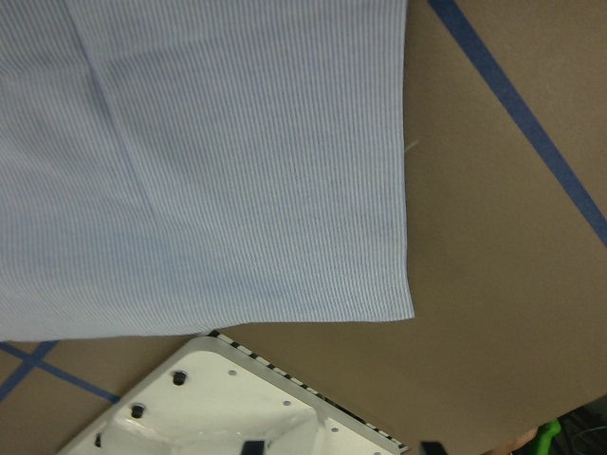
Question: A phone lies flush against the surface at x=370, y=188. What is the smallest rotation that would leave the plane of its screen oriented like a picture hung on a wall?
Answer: 85 deg.

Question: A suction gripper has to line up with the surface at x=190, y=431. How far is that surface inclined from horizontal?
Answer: 2 deg.

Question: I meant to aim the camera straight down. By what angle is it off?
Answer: 34 deg.

